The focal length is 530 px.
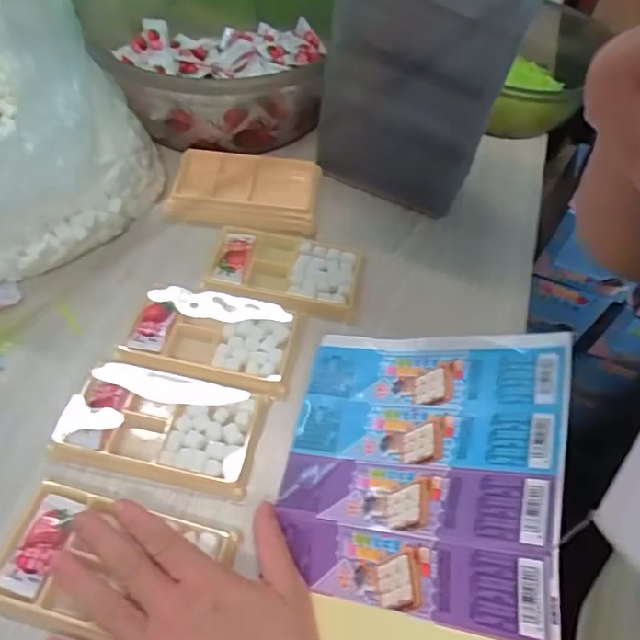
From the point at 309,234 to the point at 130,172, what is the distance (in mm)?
172

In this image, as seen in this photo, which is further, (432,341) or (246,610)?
(432,341)

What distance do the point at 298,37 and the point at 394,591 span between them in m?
0.612

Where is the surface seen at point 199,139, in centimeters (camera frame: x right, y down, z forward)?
(-12.2, -18.3, 54.0)

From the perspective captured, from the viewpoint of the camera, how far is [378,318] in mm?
497

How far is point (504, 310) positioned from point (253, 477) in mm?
274

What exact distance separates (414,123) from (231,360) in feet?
0.831

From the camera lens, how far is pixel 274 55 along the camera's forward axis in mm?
616

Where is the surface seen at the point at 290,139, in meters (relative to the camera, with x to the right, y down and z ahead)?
(-0.032, -0.191, 0.564)

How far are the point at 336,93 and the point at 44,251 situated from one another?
0.286m

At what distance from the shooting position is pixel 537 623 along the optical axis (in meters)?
0.248

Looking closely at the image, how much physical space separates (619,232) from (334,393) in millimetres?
212

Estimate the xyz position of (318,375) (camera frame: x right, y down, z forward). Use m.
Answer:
(-0.001, 0.041, 0.391)

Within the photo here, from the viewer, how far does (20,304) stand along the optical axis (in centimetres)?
43.8

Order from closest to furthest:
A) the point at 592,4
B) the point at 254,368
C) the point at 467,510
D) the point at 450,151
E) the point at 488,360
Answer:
the point at 467,510, the point at 488,360, the point at 254,368, the point at 450,151, the point at 592,4

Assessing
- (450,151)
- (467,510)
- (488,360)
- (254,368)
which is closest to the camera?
(467,510)

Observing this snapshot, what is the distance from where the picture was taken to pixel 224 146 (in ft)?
1.795

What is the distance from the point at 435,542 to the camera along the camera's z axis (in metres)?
0.284

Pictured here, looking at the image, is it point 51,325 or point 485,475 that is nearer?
point 485,475

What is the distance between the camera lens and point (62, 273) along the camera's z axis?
1.512 feet

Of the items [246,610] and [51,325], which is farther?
[51,325]

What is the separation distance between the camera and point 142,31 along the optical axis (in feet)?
2.123

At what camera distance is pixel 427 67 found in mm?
414
